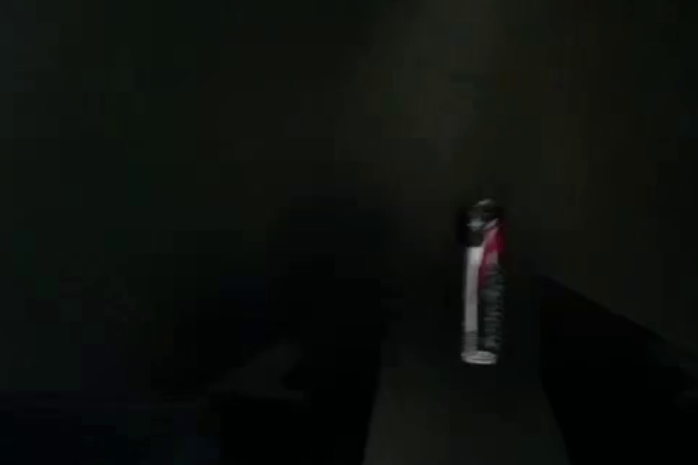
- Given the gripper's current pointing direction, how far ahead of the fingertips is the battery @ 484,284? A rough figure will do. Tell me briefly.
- Close to 2 centimetres.
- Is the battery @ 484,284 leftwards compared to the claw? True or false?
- False
